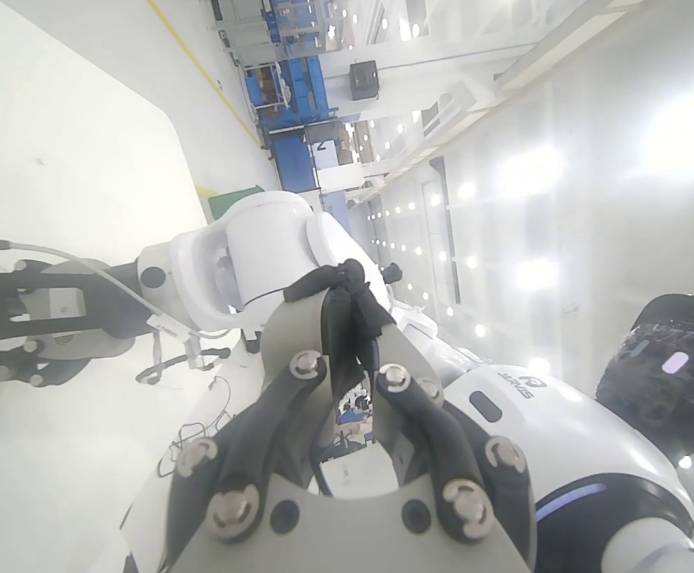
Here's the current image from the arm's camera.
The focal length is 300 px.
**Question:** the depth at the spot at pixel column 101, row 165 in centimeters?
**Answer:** 48.6 cm.

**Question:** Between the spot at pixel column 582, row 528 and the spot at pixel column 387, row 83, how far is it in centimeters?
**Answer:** 621.0 cm.

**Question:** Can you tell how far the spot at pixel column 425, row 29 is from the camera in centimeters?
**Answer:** 532.7 cm.

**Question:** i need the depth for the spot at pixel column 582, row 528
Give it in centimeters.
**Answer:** 29.7 cm.

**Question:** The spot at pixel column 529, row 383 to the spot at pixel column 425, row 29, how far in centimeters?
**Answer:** 673.4 cm.

